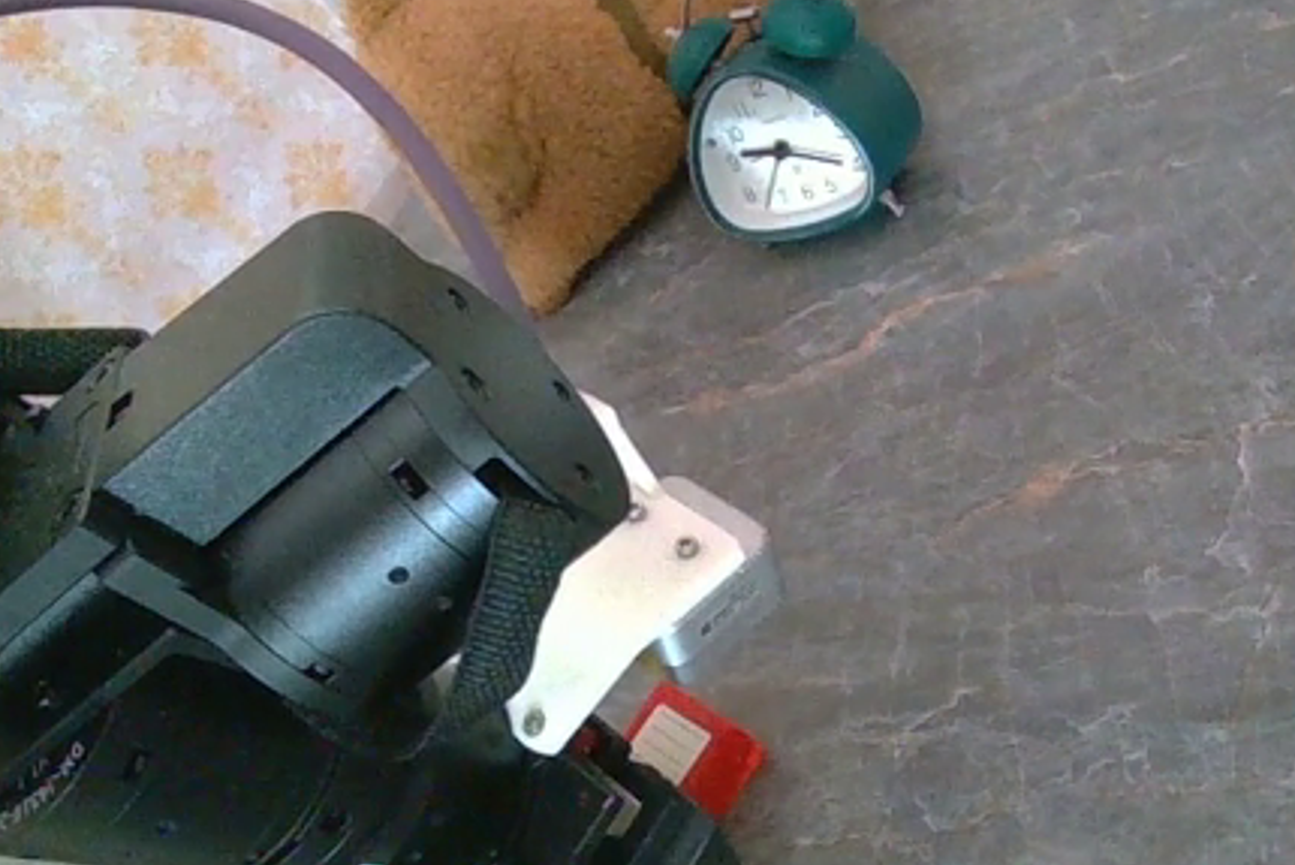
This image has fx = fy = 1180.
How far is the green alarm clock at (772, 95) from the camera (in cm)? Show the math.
Actual size ~ 8.3 cm
Endpoints: (692, 116), (893, 65)
Size in pixels = sqrt((893 - 692)**2 + (116 - 65)**2) = 207 px
Depth = focal length * actual size / size in pixels = 1180 * 8.3 / 207 = 47.3 cm
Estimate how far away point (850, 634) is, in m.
0.375
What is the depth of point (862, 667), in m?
0.364
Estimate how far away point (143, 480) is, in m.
0.175
